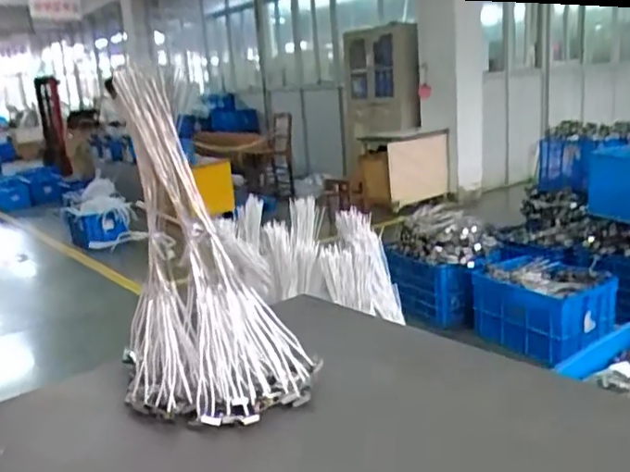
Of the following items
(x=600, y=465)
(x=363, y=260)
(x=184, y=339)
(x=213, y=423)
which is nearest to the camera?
(x=600, y=465)

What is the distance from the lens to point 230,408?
1062 mm

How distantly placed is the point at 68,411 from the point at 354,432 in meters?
0.55

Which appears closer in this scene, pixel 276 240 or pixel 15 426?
pixel 15 426

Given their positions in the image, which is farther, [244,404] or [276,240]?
[276,240]

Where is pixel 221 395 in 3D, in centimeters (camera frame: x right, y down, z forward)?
(-17.4, 29.9, 113.1)

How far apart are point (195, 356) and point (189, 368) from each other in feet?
0.10

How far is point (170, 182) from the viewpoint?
3.458 ft

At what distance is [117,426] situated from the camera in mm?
1103

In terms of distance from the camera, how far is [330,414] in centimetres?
110.0

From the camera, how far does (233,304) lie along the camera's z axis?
1.13 metres

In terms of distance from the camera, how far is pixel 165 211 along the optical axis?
3.557 feet

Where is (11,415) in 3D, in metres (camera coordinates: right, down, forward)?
(-0.577, 0.341, 1.150)

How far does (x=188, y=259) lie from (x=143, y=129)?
24.2 cm

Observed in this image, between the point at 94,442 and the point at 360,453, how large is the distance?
1.566 feet

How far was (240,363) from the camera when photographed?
1.15 meters

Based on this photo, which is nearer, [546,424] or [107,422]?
[546,424]

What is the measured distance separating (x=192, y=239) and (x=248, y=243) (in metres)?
1.25

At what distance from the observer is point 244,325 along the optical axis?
1.15m

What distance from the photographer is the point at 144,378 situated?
1.18 metres

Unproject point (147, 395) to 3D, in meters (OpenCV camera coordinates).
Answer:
(-0.321, 0.307, 1.162)

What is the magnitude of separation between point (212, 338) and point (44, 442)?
356 mm

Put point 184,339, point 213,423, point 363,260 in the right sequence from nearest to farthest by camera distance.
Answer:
point 213,423, point 184,339, point 363,260
